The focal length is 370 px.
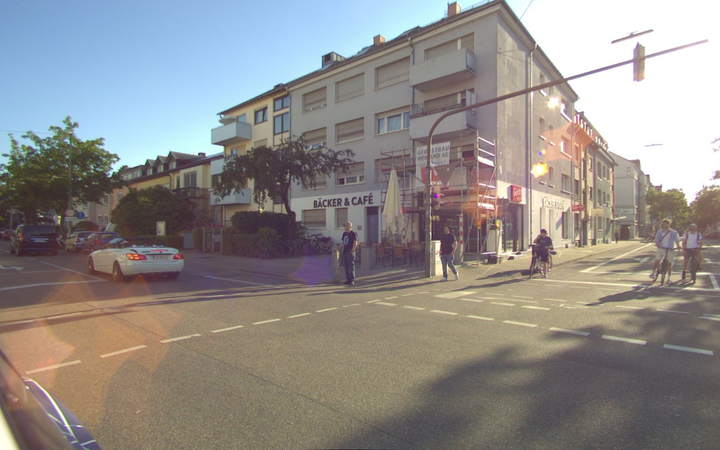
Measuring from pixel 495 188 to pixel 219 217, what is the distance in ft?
87.2

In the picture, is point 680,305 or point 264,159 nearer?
point 680,305

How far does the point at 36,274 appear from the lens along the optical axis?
12304mm

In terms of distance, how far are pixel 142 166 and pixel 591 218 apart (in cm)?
5416

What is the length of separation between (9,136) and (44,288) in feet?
104

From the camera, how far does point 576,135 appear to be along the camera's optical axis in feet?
106

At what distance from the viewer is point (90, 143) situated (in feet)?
103

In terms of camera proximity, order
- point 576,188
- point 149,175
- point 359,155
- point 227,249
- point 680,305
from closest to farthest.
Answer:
point 680,305, point 227,249, point 359,155, point 576,188, point 149,175

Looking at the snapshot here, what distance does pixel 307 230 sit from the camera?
27195 millimetres

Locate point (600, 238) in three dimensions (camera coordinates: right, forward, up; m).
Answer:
(26.01, 39.62, -1.52)

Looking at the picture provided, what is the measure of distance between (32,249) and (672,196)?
91590 millimetres

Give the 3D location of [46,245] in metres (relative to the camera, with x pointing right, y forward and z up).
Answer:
(-18.23, 22.14, -1.26)

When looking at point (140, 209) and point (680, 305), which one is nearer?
point (680, 305)

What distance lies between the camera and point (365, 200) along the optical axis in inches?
928

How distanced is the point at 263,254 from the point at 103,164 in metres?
22.9

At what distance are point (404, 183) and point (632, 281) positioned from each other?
12494 millimetres

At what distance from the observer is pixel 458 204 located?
16813 mm

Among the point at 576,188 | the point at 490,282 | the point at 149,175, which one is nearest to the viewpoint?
the point at 490,282

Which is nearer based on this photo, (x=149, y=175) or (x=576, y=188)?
(x=576, y=188)

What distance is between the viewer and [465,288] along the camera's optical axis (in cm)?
1046

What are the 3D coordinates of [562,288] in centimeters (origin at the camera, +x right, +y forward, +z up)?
(553, 996, -169)

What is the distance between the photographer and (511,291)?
9.59 metres

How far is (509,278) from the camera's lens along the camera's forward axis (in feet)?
42.3
